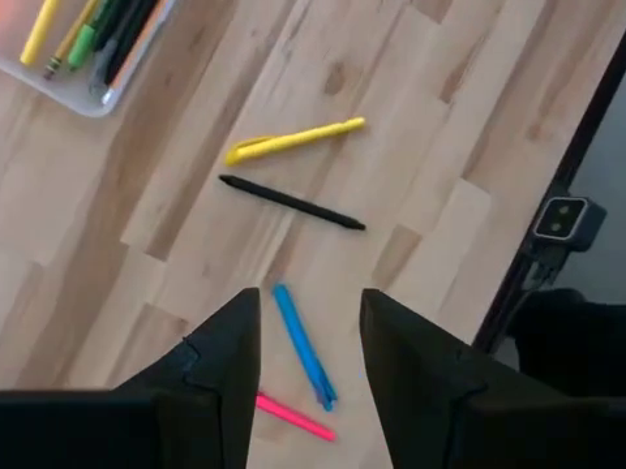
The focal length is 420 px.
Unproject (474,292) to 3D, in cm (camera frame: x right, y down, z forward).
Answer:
(16.6, 6.0, 45.2)

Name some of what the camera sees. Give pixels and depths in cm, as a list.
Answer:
- supply box (54, 76): 33.6 cm
- black pen (291, 203): 39.4 cm
- pink pen (295, 417): 40.5 cm
- blue marker (303, 345): 39.8 cm

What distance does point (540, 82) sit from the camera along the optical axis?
459 mm

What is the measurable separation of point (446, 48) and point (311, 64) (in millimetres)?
140

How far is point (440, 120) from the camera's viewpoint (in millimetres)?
432

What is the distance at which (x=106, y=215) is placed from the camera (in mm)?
357

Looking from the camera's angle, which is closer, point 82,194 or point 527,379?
point 527,379

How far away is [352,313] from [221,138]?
0.685ft

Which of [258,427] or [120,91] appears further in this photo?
[258,427]

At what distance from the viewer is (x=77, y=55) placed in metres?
0.332

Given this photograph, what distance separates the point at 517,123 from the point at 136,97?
377mm

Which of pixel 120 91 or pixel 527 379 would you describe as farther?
pixel 120 91

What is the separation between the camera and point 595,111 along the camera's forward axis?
477 mm

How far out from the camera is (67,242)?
0.349 m

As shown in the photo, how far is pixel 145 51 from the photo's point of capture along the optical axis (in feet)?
1.161

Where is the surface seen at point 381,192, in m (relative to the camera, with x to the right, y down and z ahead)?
(0.066, -0.041, 0.421)

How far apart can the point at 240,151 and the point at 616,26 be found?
1.404ft

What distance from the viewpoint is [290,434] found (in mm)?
409
